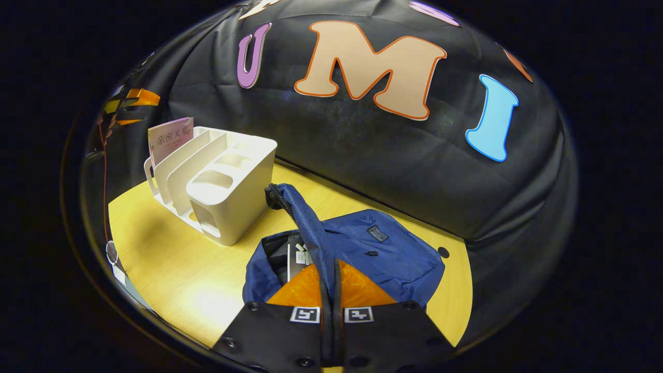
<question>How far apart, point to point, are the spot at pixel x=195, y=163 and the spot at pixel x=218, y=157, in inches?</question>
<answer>3.6in.</answer>
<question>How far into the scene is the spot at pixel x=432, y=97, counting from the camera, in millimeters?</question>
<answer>287mm.</answer>
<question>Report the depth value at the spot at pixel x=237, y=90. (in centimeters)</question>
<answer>42.8cm.</answer>
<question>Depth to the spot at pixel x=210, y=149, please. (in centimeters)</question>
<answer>34.2cm.</answer>
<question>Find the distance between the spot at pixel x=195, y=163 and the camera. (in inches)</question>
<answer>11.9in.</answer>
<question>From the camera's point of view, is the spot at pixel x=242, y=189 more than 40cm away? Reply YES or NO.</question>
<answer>NO.</answer>
